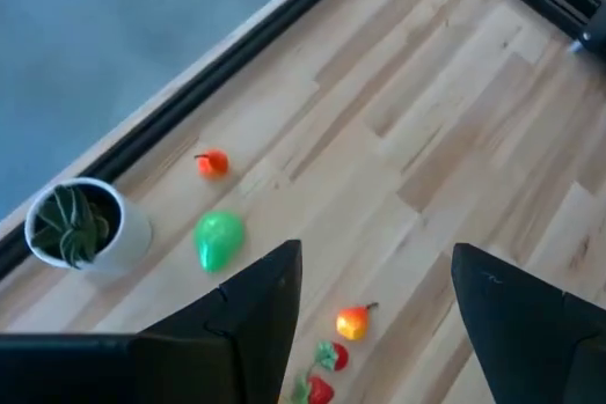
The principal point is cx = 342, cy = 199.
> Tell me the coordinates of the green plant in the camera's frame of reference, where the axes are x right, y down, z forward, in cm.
-21.2, 2.6, 29.6
